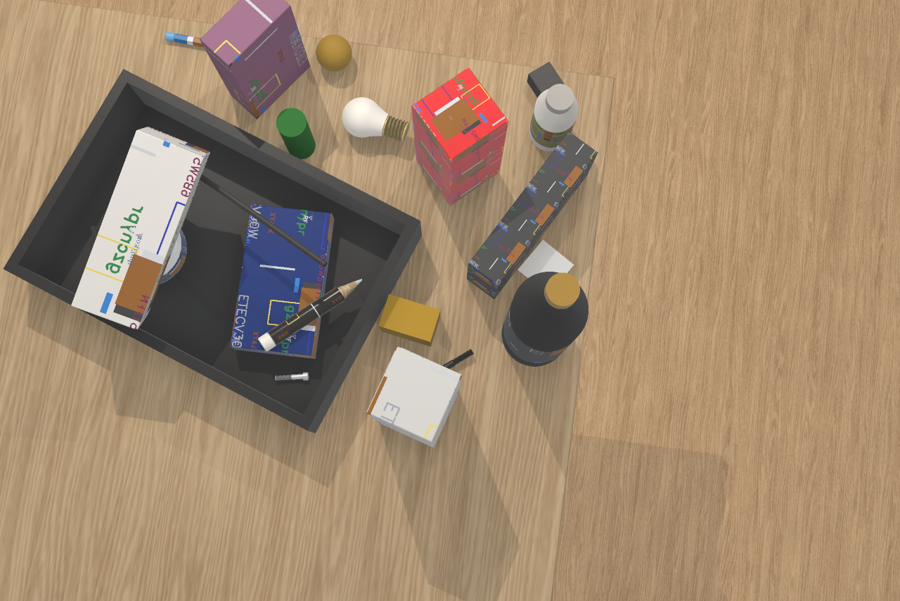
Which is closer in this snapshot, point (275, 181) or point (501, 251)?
point (501, 251)

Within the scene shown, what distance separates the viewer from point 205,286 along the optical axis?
4.075 feet

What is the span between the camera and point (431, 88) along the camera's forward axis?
128.6cm

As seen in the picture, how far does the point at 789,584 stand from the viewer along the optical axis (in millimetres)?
2018

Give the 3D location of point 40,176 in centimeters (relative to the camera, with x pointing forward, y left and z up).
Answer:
(126.5, 48.5, 14.6)

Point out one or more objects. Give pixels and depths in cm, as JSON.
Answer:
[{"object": "marker", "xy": [306, 315], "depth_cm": 118.9}]

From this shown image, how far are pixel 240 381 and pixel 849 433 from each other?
1.326m

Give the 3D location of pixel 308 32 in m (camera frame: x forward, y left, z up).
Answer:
(2.191, 0.290, 0.550)

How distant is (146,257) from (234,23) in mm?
261

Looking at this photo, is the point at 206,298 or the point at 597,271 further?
the point at 597,271

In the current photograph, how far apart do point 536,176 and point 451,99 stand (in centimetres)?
14.4

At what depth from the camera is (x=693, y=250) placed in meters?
2.121

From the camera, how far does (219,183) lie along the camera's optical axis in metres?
1.262

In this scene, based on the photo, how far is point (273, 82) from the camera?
1235 mm

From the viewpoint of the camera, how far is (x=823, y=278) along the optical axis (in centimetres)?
211.4

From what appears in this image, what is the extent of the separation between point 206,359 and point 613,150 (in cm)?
116.8

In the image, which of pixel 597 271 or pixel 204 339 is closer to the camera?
pixel 204 339

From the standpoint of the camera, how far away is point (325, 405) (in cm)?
117.9
